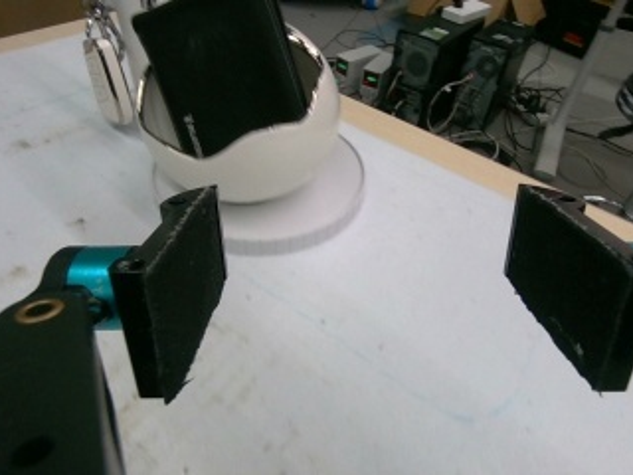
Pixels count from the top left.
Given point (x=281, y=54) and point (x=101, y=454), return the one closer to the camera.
point (x=101, y=454)
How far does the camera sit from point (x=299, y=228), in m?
0.298
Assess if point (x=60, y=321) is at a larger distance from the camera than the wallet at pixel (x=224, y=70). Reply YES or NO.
NO
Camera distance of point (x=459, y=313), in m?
0.272
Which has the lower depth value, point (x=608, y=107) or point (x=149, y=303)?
point (x=149, y=303)
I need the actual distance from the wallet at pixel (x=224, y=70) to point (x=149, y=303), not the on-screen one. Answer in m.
0.227
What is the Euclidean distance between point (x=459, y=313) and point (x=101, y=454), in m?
0.255
